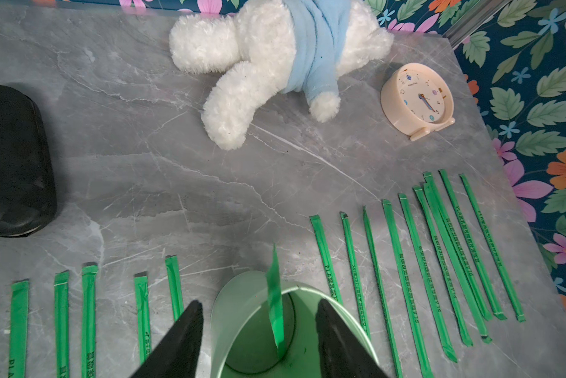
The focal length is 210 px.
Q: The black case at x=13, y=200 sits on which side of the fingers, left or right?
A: left
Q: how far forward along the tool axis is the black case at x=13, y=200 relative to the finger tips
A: 12.0 cm
